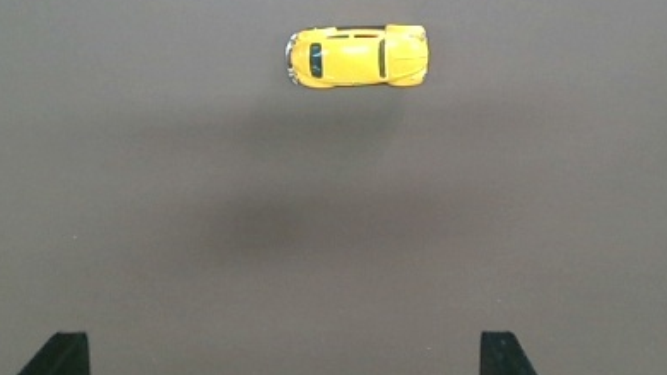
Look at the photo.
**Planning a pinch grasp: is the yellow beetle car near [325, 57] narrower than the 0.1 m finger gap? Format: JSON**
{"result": true}

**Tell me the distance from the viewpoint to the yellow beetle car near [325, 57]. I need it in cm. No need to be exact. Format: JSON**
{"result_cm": 49}

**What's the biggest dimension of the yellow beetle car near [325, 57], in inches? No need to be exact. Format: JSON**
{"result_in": 4}

